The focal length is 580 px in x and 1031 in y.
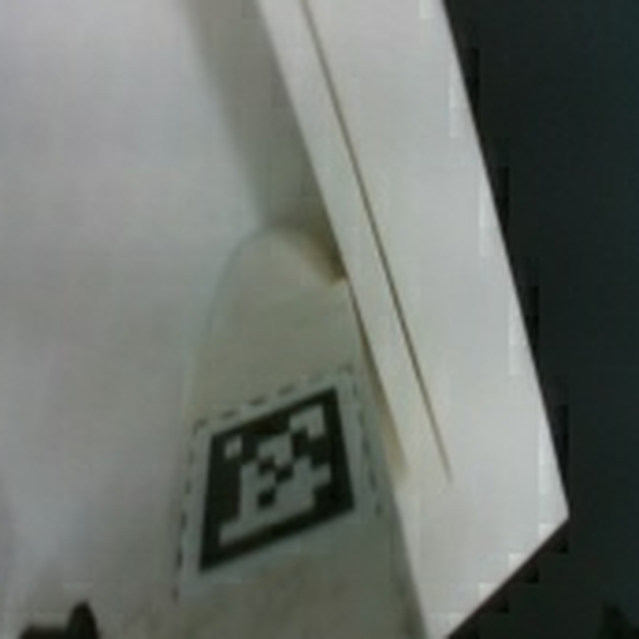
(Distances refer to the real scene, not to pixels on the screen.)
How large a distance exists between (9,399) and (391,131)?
0.099 m

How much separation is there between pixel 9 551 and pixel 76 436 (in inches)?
1.03

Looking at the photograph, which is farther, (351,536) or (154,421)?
(154,421)

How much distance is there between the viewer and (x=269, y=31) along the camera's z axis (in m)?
0.103

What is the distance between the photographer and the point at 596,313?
0.508 feet

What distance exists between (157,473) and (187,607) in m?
0.077

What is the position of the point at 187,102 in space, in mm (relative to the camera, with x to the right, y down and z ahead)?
(-30, -27, 131)

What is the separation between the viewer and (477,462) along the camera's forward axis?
127 millimetres

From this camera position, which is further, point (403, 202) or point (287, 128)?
point (287, 128)

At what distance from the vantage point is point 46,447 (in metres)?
0.145

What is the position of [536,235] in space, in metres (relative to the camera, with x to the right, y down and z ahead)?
(0.054, -0.012, 0.148)

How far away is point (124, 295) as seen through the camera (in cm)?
13.9

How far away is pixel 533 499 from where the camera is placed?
0.428 feet

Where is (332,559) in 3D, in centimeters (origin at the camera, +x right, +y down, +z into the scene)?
(0.2, 1.7, 7.3)

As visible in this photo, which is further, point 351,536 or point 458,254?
point 458,254

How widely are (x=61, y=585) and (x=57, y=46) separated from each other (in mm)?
78

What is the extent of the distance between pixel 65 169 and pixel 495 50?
9.9 cm

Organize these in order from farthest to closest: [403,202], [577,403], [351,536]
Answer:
[577,403], [403,202], [351,536]

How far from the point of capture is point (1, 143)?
0.129 m

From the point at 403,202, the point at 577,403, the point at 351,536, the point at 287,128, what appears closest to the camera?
the point at 351,536

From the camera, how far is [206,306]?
0.463ft

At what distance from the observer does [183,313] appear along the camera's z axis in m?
0.141

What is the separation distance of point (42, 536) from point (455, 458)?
0.342 ft
